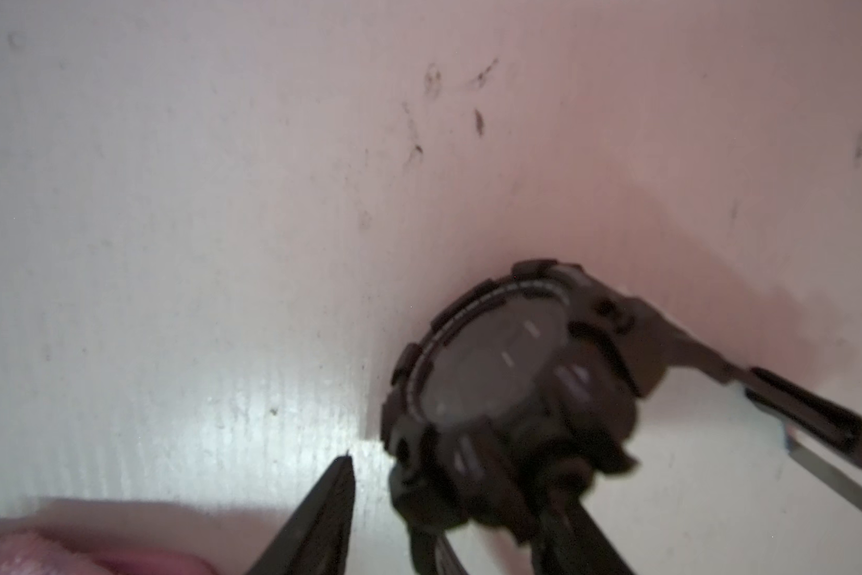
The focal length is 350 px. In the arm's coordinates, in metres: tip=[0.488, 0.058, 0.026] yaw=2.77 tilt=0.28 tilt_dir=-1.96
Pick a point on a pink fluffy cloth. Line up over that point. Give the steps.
Pink fluffy cloth: at (30, 567)
Spot straight below the gripper: (445, 445)
Gap right in the image ≈ -0.123 m
Gap up in the image ≈ -0.032 m
Image right, in the arm's axes = (cos(yaw), sin(yaw)) = (cos(2.77), sin(2.77)) = (-0.932, 0.363)
Image up, in the arm's axes = (-sin(yaw), cos(yaw)) = (-0.363, -0.932)
Move = gap right × image right + gap up × image up = -0.123 × (-0.932, 0.363) + (-0.032) × (-0.363, -0.932) = (0.126, -0.015) m
Target = tip + move = (0.488, 0.058) + (0.126, -0.015) = (0.614, 0.043) m
Distance to move = √(0.126² + (-0.015)²) = 0.127 m
Lined up before the move (within 0.02 m)? 0.127 ≥ 0.02, so no
